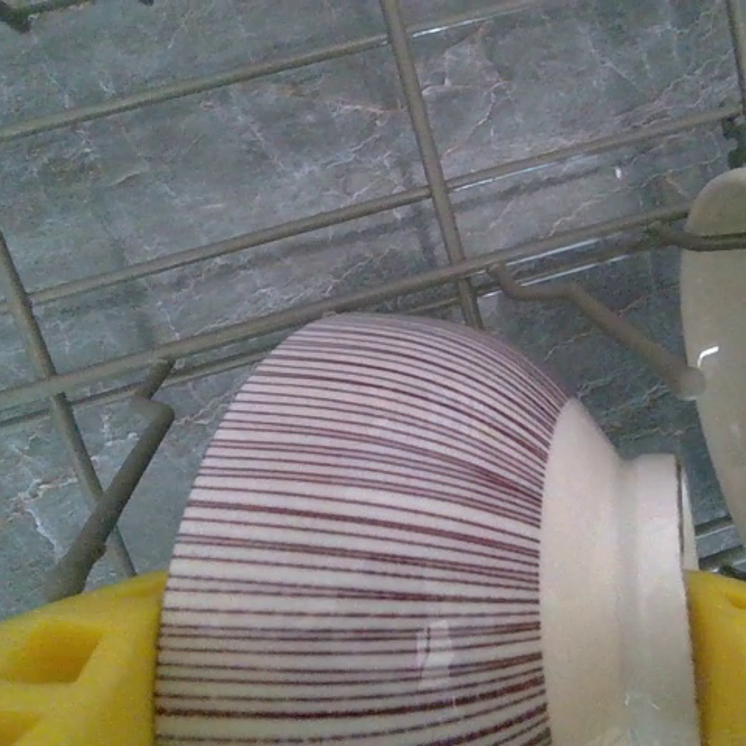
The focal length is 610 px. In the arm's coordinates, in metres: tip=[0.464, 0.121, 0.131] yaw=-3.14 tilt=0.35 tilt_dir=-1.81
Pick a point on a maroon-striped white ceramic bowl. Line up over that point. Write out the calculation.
Maroon-striped white ceramic bowl: pixel (356, 498)
Spot straight below the gripper: (456, 596)
Offset right in the picture ≈ -0.014 m
Offset up in the picture ≈ 0.020 m
Picture right, in the arm's axes = (cos(yaw), sin(yaw)) = (cos(-3.14), sin(-3.14)) = (-1.000, -0.002)
Picture up, in the arm's axes = (-sin(yaw), cos(yaw)) = (0.002, -1.000)
Move = offset right × picture right + offset up × picture up = -0.014 × (-1.000, -0.002) + 0.020 × (0.002, -1.000) = (0.014, -0.020) m
Target = tip + move = (0.464, 0.121) + (0.014, -0.020) = (0.478, 0.101) m
Length of the move = √(0.014² + (-0.020)²) = 0.024 m
Lined up to begin with (within 0.02 m)? 0.024 ≥ 0.02, so no
